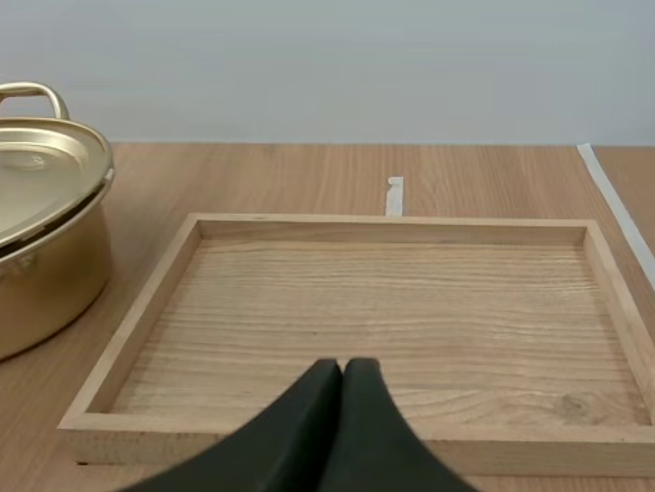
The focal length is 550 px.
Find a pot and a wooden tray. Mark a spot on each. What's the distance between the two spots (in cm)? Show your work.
Pot: pixel (35, 175), depth ≈ 29.4 cm
Wooden tray: pixel (505, 329), depth ≈ 28.9 cm
Gap in the image plane ≈ 26.7 cm
Depth gap = 29.4 - 28.9 = 0.5 cm
Distance = √(gap in the image plane² + depth gap²) = √(26.7² + 0.5²) = 26.7 cm
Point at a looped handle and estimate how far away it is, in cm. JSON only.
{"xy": [24, 89], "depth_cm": 35.2}
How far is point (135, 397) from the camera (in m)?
0.253
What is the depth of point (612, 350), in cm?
27.8
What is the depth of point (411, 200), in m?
0.406
